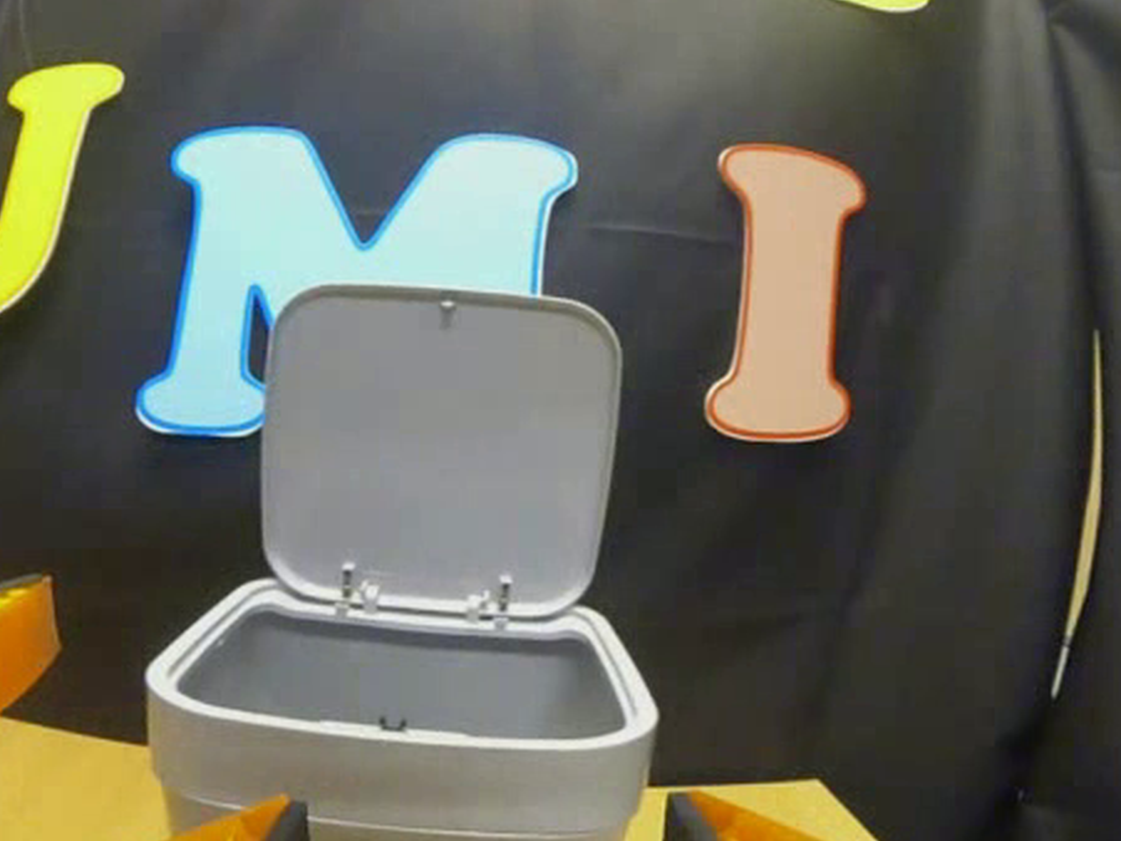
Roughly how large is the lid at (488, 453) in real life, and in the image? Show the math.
Real size ≈ 18.9 cm
Opposite edges: (263, 439), (610, 461)
Size in pixels = √((610 − 263)² + (461 − 439)²) = 348 px
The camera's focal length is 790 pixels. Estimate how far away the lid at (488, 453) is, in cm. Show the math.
Distance from the camera = focal length × real size ÷ size in pixels = 790 × 18.9 ÷ 348 = 42.9 cm
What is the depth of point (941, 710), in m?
0.685
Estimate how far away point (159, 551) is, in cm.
63.4
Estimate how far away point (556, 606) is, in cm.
43.7
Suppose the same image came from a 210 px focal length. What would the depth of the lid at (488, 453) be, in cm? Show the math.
Distance from the camera = focal length × real size ÷ size in pixels = 210 × 18.9 ÷ 348 = 11.4 cm
